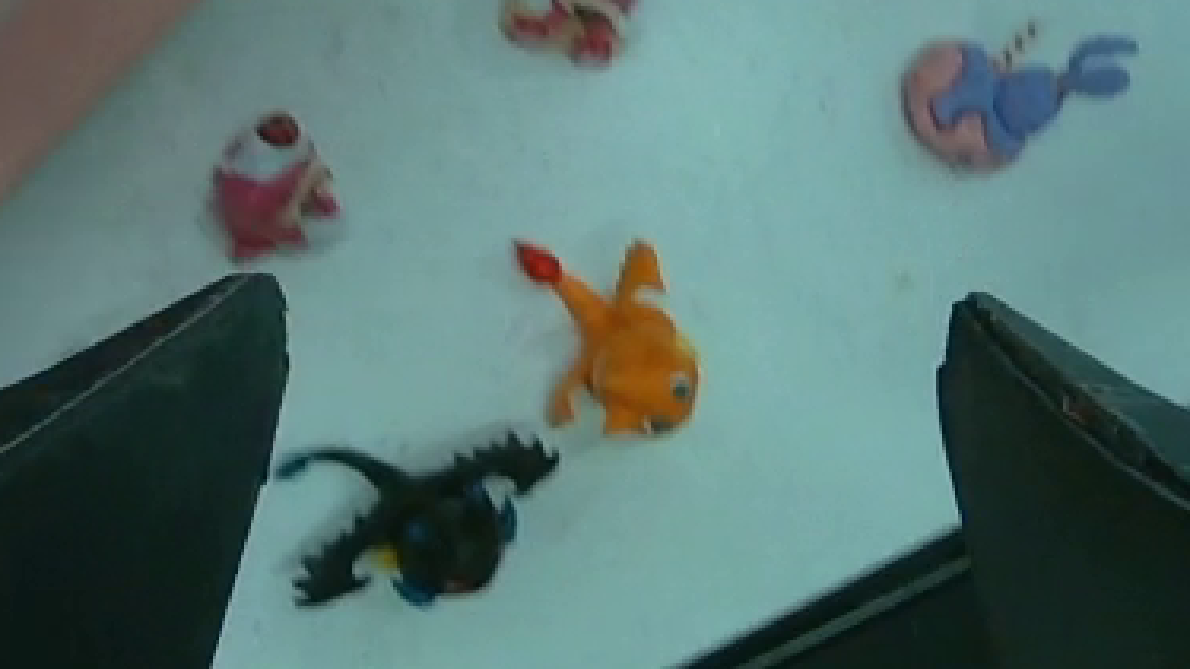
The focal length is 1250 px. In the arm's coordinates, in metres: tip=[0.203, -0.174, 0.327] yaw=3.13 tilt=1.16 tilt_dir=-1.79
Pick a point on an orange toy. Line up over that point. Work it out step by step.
Orange toy: at (639, 363)
Going straight down, the gripper lands at: (255, 408)
Error right in the image ≈ 0.121 m
Error up in the image ≈ 0.017 m
Image right, in the arm's axes = (cos(yaw), sin(yaw)) = (cos(3.13), sin(3.13)) = (-1.000, 0.012)
Image up, in the arm's axes = (-sin(yaw), cos(yaw)) = (-0.012, -1.000)
Move = error right * image right + error up * image up = 0.121 * (-1.000, 0.012) + 0.017 * (-0.012, -1.000) = (-0.121, -0.016) m
Goal = tip + move = (0.203, -0.174) + (-0.121, -0.016) = (0.082, -0.190) m
Distance to move = sqrt((-0.121)^2 + (-0.016)^2) = 0.122 m
Already lined up (within 0.02 m)? 0.122 >= 0.02, so no
